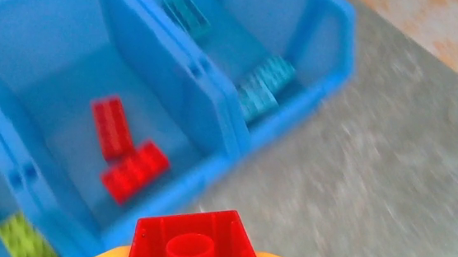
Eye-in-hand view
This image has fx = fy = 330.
Would the robot find the small red lego at (116, 143) too wide for its fingers, which open to 0.6in? Answer yes or no.

Yes

Centring the small red lego at (116, 143) horizontally in the frame: does it need to travel right or left?

Right

